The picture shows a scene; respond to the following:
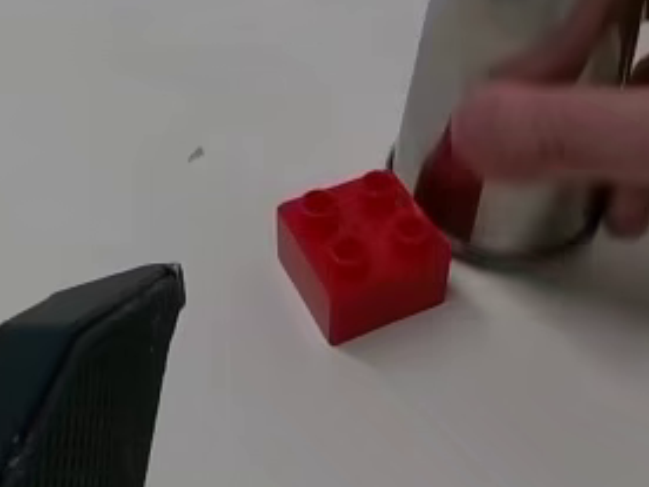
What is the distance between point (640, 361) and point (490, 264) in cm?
4.3

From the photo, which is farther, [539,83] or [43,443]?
[539,83]

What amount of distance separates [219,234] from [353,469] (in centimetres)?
7.3

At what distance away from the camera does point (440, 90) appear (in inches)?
8.18

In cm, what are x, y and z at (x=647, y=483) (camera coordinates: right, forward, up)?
(6.6, 18.8, -4.9)

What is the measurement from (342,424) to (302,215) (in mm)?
47

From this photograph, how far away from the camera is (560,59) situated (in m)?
0.190

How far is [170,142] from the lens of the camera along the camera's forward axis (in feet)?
0.838

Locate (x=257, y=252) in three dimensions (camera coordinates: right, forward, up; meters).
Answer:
(-0.016, 0.231, -0.002)

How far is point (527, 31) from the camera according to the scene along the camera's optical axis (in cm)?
18.7

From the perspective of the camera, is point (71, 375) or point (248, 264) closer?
point (71, 375)

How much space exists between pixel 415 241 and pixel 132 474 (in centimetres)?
12.5

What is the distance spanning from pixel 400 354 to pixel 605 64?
7.8 cm

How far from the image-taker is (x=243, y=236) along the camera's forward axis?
0.768 feet

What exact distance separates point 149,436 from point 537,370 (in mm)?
130

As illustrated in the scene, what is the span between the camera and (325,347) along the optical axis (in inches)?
8.36

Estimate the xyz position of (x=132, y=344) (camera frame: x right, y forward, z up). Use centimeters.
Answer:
(-1.8, 8.9, -0.9)

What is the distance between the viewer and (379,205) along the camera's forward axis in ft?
0.698

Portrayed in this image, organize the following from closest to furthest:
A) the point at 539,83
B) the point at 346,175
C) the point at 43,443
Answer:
the point at 43,443, the point at 539,83, the point at 346,175

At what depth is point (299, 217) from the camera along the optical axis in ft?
0.697

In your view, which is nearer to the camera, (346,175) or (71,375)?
(71,375)

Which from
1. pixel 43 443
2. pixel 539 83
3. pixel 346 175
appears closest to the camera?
pixel 43 443

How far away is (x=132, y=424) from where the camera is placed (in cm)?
8.9
